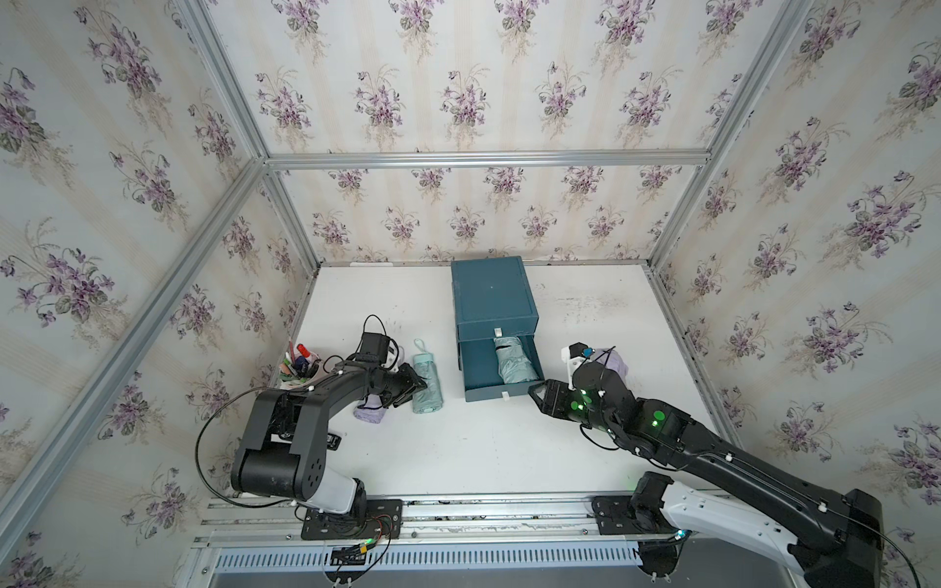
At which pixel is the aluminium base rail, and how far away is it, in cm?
(549, 522), 74.7 cm
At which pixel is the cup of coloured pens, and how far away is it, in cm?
(297, 360), 87.9 cm
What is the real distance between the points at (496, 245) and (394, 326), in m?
0.443
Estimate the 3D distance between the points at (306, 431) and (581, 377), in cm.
41.0
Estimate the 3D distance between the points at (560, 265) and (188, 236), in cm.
103.2
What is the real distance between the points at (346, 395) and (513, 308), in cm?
40.5
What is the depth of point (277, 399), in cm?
47.5
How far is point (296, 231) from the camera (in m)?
1.128
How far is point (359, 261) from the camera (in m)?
1.256
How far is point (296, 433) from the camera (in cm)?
45.4
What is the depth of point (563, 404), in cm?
66.0
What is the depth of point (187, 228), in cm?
72.9
